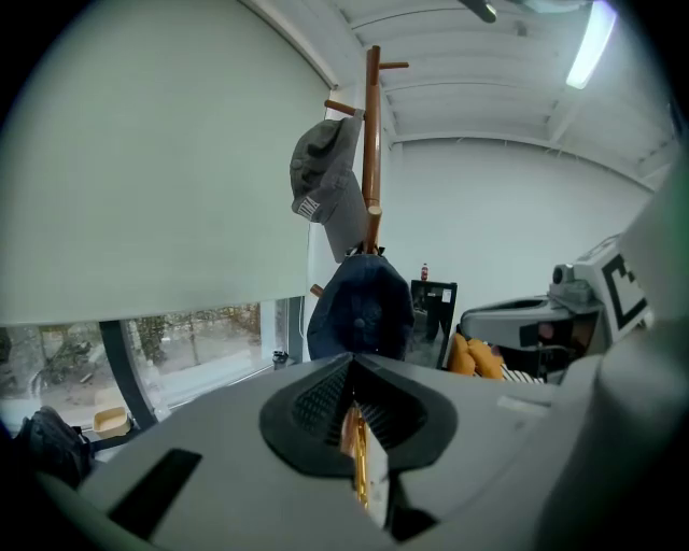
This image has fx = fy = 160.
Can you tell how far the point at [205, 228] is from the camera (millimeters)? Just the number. 451
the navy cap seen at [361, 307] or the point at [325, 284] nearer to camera navy cap seen at [361, 307]
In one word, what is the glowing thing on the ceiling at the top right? Light
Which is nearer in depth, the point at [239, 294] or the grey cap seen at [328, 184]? grey cap seen at [328, 184]
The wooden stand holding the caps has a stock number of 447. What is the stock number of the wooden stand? The wooden stand's stock number is 447.
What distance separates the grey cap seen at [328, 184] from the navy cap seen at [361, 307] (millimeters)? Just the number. 184
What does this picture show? A wrist or gripper camera looks up at a wooden stand hung with caps, in a white room with a large blind pulled partway down over the windows.
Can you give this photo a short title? Caps on a wooden rack
